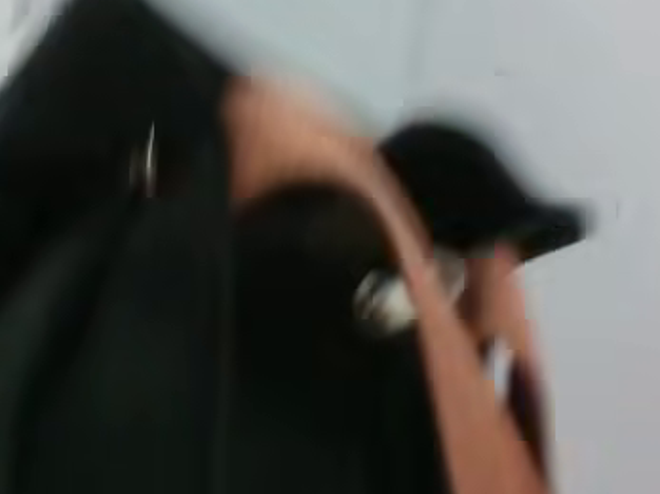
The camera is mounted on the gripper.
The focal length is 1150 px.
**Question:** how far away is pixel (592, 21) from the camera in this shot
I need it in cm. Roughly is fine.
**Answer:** about 58 centimeters

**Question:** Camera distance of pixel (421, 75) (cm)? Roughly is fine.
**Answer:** about 65 centimeters

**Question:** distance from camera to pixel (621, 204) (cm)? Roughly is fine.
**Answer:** about 57 centimeters

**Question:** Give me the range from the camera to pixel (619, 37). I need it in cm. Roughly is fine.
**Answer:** about 57 centimeters

